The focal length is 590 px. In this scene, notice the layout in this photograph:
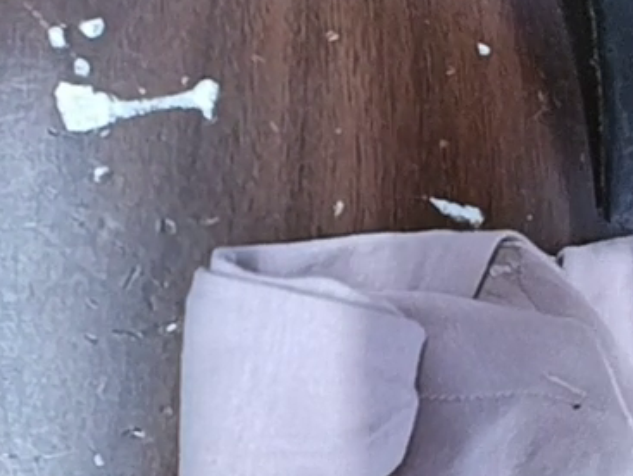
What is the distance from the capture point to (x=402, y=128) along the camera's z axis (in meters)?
0.115

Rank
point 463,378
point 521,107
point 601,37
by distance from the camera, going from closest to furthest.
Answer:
1. point 601,37
2. point 463,378
3. point 521,107

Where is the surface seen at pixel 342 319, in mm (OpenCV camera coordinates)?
(4, 11, 82)

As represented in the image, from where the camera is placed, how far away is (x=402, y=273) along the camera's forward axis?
0.339ft

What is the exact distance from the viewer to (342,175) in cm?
11.2

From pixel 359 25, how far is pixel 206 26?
3.1cm

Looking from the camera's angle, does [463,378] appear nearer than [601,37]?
No

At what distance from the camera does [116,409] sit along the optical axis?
0.335 ft

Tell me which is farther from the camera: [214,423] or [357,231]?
[357,231]

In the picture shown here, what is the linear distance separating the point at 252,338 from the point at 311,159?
4.4 centimetres

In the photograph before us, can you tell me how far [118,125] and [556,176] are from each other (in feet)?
0.299

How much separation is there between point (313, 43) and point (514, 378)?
75 mm

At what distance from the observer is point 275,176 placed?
4.34 inches

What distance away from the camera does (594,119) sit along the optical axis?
88mm

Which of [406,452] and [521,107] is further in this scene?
[521,107]

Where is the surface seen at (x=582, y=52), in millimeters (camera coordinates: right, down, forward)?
(41, -28, 81)

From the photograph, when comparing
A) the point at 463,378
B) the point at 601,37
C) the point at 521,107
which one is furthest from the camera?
the point at 521,107

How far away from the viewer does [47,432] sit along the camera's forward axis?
3.92 inches

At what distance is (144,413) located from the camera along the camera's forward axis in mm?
103

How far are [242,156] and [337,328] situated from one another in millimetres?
43

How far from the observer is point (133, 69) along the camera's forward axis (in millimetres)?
108

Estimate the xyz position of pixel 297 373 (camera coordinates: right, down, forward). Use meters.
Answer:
(-0.002, 0.019, 0.079)
